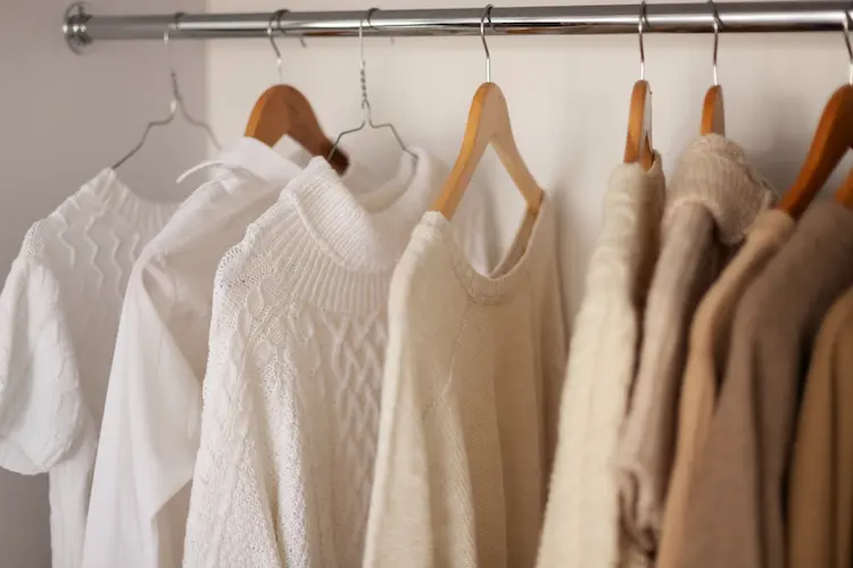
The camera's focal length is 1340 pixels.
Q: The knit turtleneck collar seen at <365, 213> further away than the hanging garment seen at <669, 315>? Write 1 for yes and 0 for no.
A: 1
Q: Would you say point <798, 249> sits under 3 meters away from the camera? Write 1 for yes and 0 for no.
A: 1
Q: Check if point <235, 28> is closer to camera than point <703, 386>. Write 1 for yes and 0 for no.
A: 0
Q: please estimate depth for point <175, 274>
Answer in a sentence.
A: Point <175, 274> is at a depth of 1.52 meters.
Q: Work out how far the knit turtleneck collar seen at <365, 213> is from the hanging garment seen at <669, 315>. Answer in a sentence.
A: The hanging garment seen at <669, 315> lies at a distance from the knit turtleneck collar seen at <365, 213> of about 0.44 meters.
